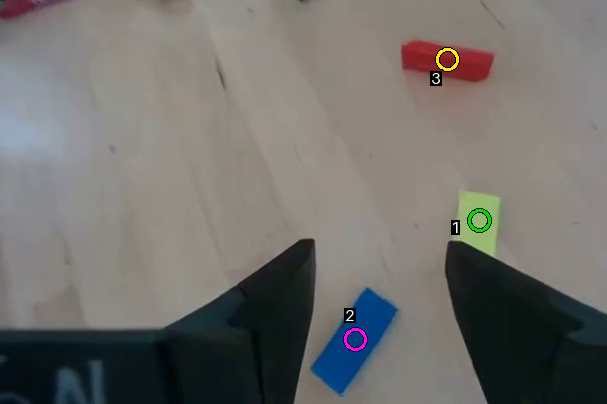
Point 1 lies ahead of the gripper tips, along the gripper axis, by 3 in.
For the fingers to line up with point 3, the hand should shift 2 in to the right.
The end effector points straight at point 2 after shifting 0 in to the left and 3 in down.
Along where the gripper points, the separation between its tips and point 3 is 5 in.
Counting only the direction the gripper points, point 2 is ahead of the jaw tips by 2 in.
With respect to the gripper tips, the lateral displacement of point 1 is 2 in to the right.
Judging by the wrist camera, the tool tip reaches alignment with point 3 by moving up.
